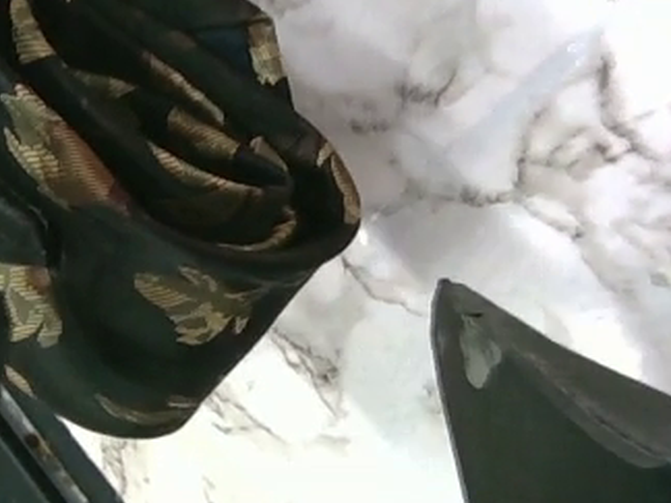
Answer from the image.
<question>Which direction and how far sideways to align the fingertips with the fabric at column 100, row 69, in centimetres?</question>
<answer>Left 2.1 cm</answer>
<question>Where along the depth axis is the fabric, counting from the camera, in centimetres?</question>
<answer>15.0 cm</answer>
